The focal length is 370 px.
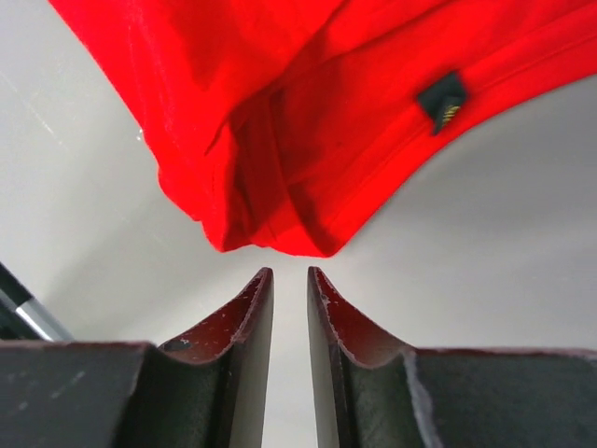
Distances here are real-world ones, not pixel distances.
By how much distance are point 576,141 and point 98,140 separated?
0.233 metres

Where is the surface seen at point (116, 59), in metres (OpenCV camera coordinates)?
(-0.083, -0.076, 0.164)

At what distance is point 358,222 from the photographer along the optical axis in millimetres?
171

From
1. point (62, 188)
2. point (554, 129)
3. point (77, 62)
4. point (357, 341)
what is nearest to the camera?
point (357, 341)

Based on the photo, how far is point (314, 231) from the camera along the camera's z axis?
0.590 feet

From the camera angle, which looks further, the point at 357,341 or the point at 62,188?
the point at 62,188

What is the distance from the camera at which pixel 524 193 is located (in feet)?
0.466

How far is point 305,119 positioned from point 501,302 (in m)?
0.122

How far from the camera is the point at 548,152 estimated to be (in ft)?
0.435

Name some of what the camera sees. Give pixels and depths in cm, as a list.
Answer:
- small black tag [440, 102]: 13.2 cm

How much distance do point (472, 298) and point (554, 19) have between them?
11.5cm

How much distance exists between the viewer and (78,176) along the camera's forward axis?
234 millimetres

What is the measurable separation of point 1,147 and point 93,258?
0.316 feet

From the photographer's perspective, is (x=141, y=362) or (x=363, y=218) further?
(x=363, y=218)

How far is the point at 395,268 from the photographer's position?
180 millimetres

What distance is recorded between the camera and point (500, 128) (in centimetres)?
13.5

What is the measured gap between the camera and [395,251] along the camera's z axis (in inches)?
6.89

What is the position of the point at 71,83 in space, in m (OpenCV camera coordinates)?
(-0.126, -0.080, 0.200)
